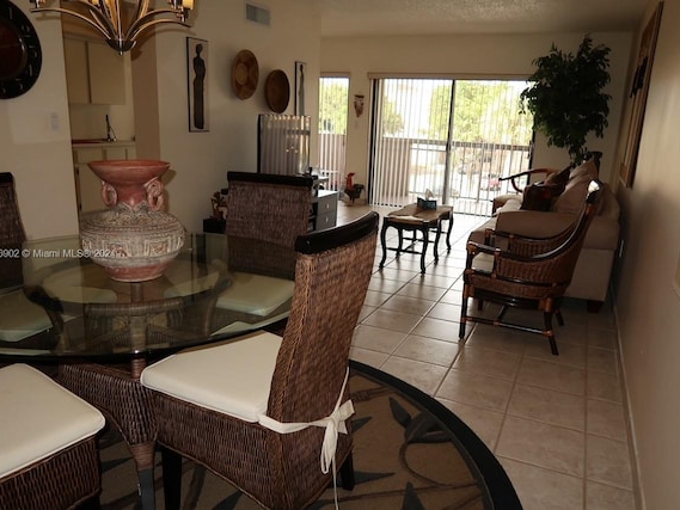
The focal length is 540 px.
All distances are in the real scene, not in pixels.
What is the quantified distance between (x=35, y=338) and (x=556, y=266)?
8.24 feet

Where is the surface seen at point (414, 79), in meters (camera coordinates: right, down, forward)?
(1.05, -2.47, 7.54)

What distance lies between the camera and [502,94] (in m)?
7.19

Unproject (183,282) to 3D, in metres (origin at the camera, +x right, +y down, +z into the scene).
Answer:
(-0.56, 0.10, 1.95)

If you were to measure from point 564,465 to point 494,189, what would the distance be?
19.2ft

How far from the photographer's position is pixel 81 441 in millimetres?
1406

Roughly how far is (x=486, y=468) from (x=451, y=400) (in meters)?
0.51

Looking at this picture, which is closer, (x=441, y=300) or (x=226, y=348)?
(x=226, y=348)

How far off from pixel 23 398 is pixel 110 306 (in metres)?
0.36

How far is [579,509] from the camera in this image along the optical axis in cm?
182

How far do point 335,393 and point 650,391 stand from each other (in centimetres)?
128

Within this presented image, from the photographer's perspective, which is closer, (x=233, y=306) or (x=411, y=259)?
(x=233, y=306)

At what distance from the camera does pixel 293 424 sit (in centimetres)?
139

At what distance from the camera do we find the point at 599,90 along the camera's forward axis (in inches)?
250

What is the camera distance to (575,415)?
244 centimetres

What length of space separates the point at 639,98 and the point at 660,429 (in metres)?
3.38

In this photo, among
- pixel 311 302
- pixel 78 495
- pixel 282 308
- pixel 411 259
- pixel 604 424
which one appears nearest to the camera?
pixel 311 302

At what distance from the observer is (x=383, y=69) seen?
7.63 meters

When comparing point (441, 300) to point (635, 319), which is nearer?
point (635, 319)

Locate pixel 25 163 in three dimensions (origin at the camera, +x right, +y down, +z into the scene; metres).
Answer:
(-1.80, -0.53, 3.11)

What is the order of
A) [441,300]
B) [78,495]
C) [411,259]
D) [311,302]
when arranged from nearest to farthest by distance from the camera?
[311,302], [78,495], [441,300], [411,259]

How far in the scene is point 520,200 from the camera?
5.12m

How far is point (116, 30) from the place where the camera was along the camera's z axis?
6.67ft
